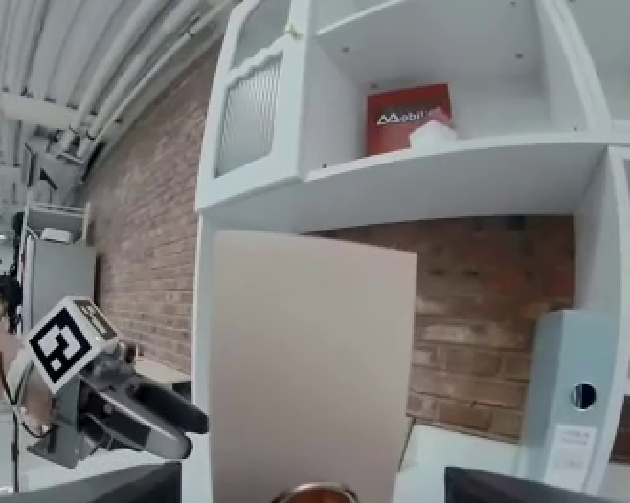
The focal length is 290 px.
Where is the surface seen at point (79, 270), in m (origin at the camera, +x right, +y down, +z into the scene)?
(-1.960, 0.058, 2.040)

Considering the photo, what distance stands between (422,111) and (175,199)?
1257mm

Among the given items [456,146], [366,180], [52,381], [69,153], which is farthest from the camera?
[69,153]

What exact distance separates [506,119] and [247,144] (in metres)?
0.515

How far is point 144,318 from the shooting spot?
4.857 ft

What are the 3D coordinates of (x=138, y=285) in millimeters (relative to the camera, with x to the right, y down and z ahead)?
(-1062, 166, 1584)

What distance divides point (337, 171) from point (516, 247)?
0.396m

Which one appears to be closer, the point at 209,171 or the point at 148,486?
the point at 148,486

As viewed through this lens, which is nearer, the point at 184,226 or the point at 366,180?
the point at 366,180

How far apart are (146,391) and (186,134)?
5.018ft

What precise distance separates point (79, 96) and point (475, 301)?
11.093 ft

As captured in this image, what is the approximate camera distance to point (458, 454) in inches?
16.77

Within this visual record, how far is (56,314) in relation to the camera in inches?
8.05

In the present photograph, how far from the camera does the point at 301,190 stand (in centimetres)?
51.2

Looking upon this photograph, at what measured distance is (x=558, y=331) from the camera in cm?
24.1

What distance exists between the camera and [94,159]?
295.6 centimetres

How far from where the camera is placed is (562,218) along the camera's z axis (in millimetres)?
491

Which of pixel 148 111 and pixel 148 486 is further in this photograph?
pixel 148 111

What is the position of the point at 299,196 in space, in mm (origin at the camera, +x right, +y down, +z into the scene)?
(-27, -101, 535)

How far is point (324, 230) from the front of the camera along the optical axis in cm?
81.3

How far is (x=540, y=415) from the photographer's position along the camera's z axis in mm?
251

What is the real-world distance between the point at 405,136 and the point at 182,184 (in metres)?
1.176

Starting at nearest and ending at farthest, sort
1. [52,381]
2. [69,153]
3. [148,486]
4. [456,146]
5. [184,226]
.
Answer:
1. [148,486]
2. [52,381]
3. [456,146]
4. [184,226]
5. [69,153]
